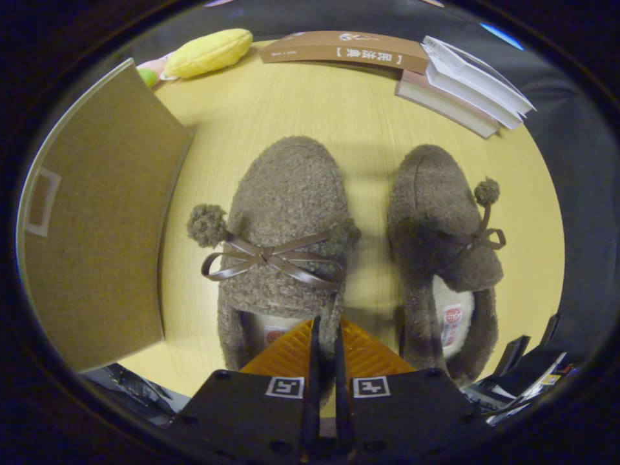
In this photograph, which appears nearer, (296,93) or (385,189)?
(385,189)

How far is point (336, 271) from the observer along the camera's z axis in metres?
0.12

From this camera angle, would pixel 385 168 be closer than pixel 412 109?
Yes

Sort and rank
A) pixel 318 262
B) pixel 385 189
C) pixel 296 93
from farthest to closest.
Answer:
1. pixel 296 93
2. pixel 385 189
3. pixel 318 262

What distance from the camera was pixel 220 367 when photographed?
14.4 centimetres

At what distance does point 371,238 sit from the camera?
0.17 metres

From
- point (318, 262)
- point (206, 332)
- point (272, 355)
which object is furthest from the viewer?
point (206, 332)

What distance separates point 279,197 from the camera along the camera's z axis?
137mm

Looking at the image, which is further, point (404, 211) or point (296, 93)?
point (296, 93)

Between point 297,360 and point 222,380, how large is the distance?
0.04 m

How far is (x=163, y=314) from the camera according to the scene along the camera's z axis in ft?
0.50

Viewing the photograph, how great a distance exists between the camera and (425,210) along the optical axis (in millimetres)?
124

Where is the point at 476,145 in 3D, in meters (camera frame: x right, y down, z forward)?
(0.240, -0.154, 0.215)

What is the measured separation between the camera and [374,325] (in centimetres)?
15.6

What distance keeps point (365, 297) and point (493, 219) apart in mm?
194

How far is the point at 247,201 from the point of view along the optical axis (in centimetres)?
14.3

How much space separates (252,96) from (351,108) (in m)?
0.13

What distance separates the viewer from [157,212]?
16.3 cm

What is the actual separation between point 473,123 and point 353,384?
368 millimetres

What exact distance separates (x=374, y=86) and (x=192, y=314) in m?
0.39

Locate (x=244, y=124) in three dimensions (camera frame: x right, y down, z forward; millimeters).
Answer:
(-78, -141, 204)

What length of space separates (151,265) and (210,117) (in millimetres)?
207

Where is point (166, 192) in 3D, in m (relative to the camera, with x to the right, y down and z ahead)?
(-0.146, -0.047, 0.175)
